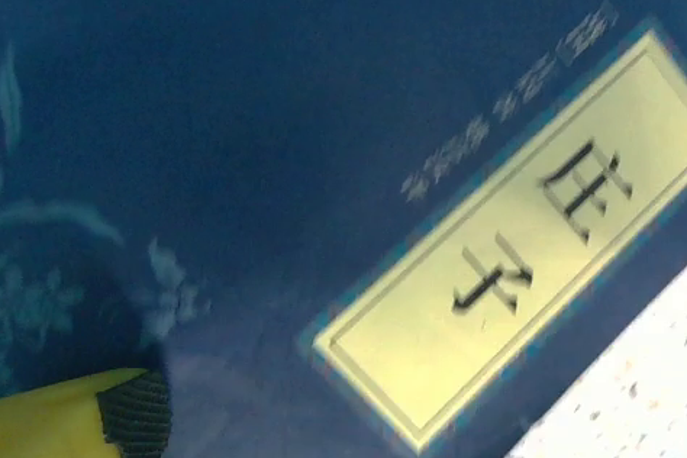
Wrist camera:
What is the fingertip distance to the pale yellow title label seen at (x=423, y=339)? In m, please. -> about 0.019 m
